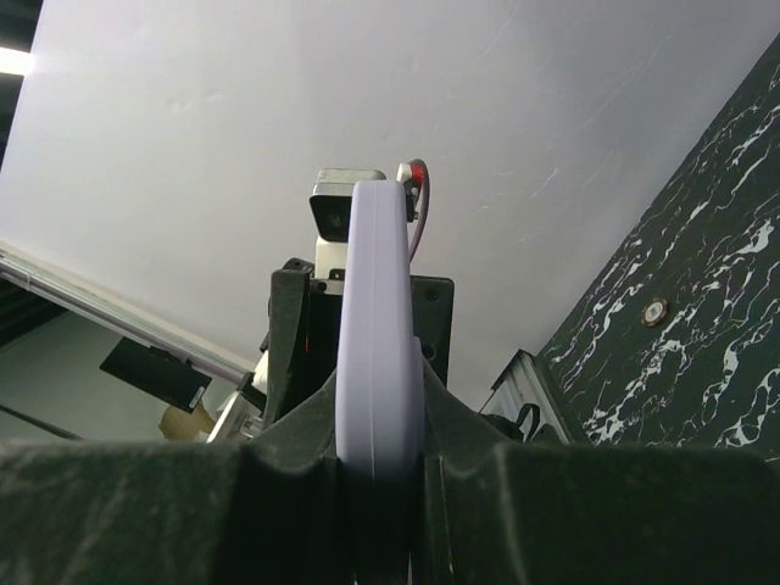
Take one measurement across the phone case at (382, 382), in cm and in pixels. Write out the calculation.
True span ≈ 1.3 cm
Edge pixels: (336, 382), (423, 382)
Apparent span = 423 − 336 = 87 px
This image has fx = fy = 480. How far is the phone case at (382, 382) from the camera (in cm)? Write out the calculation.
Distance = focal length × true span / apparent span = 480 × 1.3 / 87 = 7.2 cm
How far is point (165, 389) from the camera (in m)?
0.982
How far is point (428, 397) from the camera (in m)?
0.102
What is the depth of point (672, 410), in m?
0.491
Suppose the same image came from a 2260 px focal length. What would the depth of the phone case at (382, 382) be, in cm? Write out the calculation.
Distance = focal length × true span / apparent span = 2260 × 1.3 / 87 = 33.8 cm
